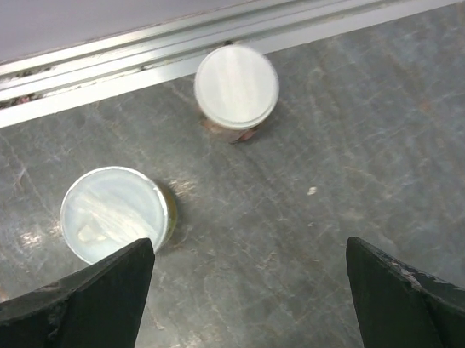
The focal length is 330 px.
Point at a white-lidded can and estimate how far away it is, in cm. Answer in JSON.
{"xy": [237, 87], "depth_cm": 26.0}
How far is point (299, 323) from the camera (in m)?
0.342
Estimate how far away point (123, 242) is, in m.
0.235
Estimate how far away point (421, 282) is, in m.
0.092
